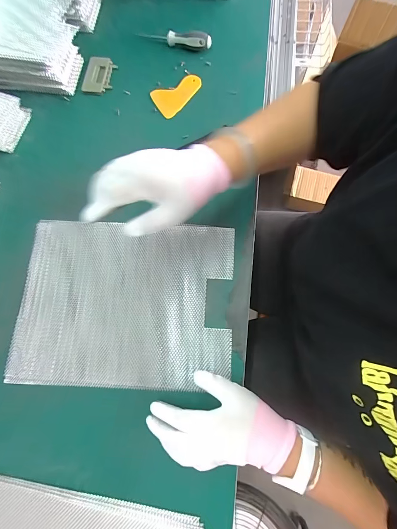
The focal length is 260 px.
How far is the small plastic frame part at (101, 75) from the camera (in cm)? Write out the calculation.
Edges: (104, 57), (94, 94)
Actual size ≈ 7.4 cm
Size in the image = sqrt((104 - 94)^2 + (94 - 57)^2) = 38 px
Distance = focal length * actual size / size in the image = 260 * 7.4 / 38 = 50.6 cm
